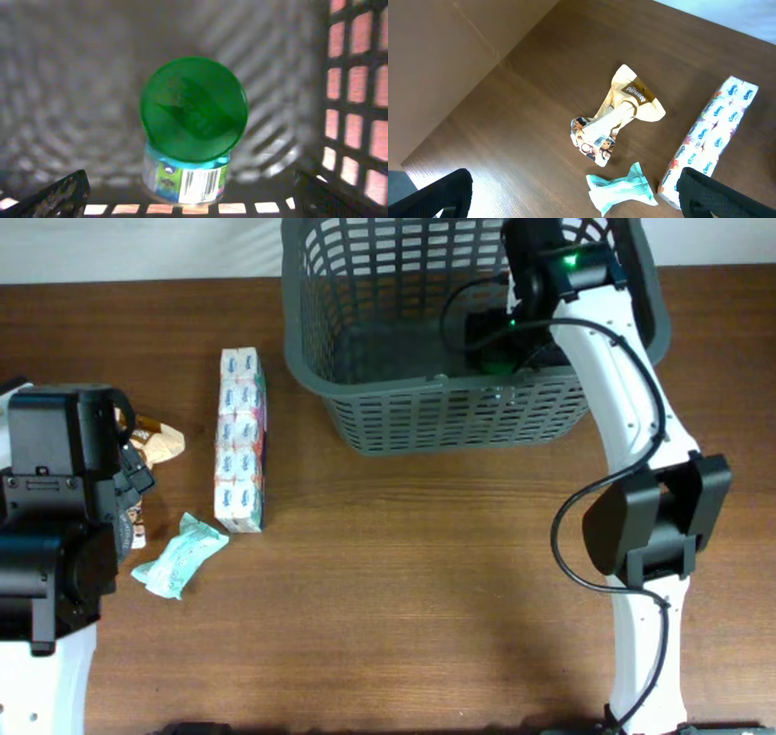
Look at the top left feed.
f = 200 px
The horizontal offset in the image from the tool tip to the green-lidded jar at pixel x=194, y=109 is 0.1 centimeters to the right.
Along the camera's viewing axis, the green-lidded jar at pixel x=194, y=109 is 12.5 centimeters out.
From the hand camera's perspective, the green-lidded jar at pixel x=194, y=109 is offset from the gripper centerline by 1.9 centimeters up.
